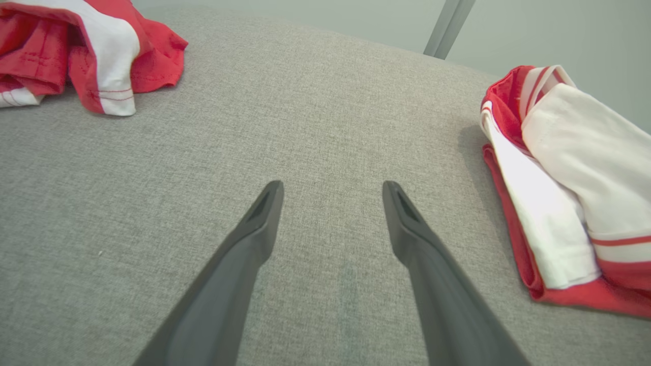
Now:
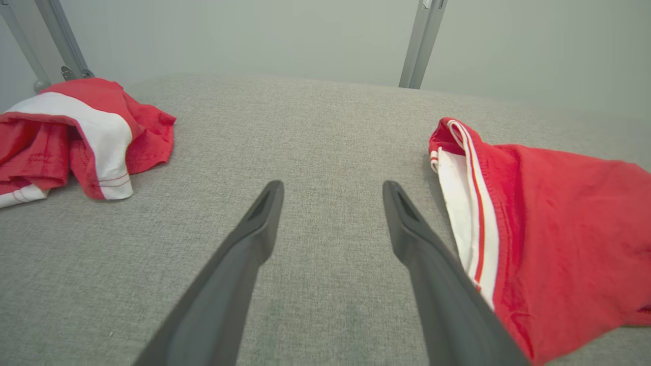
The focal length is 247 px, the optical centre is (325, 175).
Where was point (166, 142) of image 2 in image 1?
[176, 65]
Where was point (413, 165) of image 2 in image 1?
[440, 130]
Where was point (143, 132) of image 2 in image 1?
[152, 50]
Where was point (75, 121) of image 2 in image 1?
[78, 17]
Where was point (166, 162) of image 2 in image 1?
[174, 86]
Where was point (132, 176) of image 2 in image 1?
[136, 94]
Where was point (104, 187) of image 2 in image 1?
[104, 99]
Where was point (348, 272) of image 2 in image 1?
[363, 225]
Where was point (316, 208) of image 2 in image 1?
[334, 156]
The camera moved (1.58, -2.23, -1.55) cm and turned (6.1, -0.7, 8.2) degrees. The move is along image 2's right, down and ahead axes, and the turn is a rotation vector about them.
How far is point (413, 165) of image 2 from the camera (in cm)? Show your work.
In image 1: (440, 130)
Lens distortion: small
Without the rotation = (440, 130) rotated by (-6.1, 0.7, -8.2) degrees = (436, 141)
Shift in y = 141 - 165 = -24 px
Pixels from centre = 141 - 175 = -34 px
Depth = (focal length · move down - pixels from centre · move ahead) / shift = (247 · (-2.23) - (-34) · (-1.55)) / (-24) = (-550.81 - 52.7) / (-24) = -603.51 / (-24) = 25.1 cm
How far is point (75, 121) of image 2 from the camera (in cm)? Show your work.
In image 1: (78, 17)
Lens distortion: too large to triangulate
Estimated depth ≈ 17.2 cm
